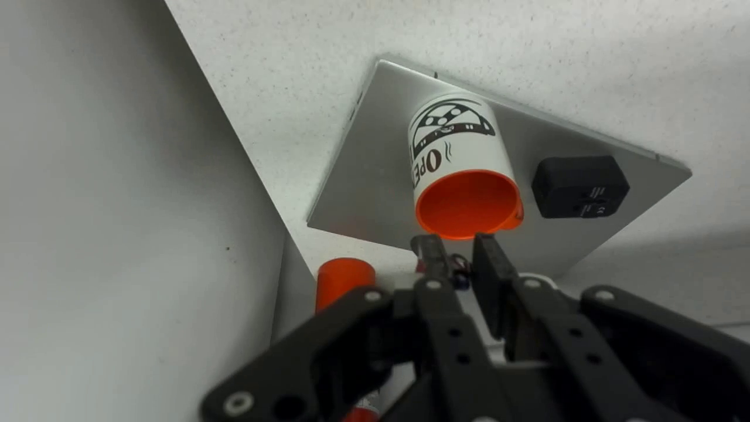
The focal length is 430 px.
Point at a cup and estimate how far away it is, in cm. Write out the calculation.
Pixel: (467, 195)
Edges: (411, 177), (507, 155)
Size in the image = √((507 - 411)² + (177 - 155)²) = 98 px
True size ≈ 7.7 cm
Distance from the camera = focal length × true size / size in the image = 430 × 7.7 / 98 = 33.8 cm
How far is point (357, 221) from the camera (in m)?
0.500
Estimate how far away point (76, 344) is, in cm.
31.1
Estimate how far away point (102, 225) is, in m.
0.348
